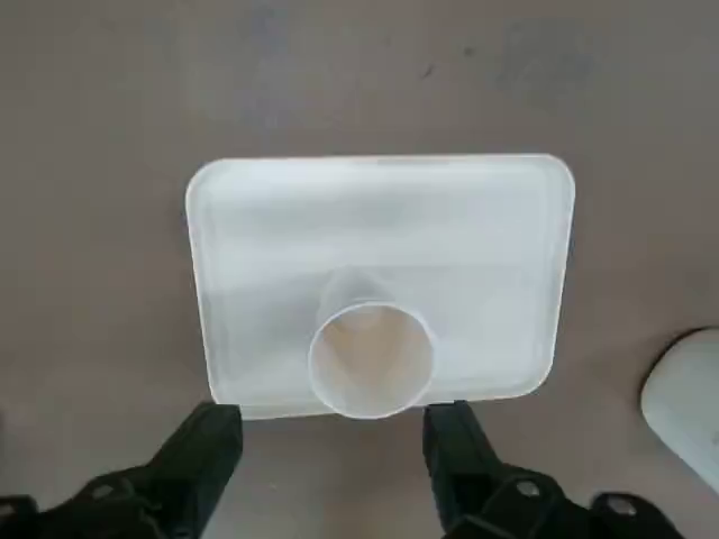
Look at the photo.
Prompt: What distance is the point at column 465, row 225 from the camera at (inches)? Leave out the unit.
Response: 14.0

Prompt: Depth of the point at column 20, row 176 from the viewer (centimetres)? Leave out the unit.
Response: 31.0

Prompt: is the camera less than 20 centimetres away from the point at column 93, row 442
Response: No.

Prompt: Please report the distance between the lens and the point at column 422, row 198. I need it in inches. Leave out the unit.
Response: 13.6

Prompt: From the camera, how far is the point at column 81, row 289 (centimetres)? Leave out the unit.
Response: 33.7

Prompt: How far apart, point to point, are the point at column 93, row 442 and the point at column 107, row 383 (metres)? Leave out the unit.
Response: 0.061

